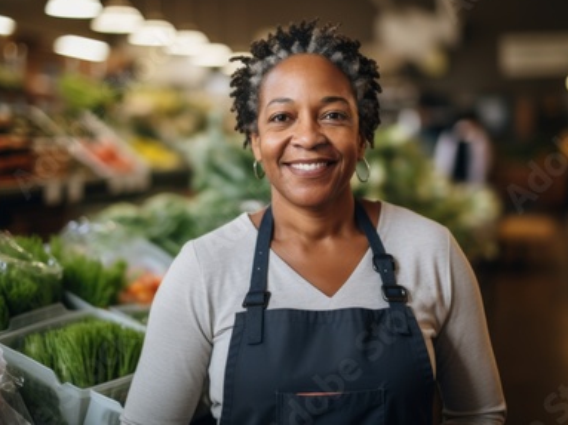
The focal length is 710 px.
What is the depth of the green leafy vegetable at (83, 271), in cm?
221.7
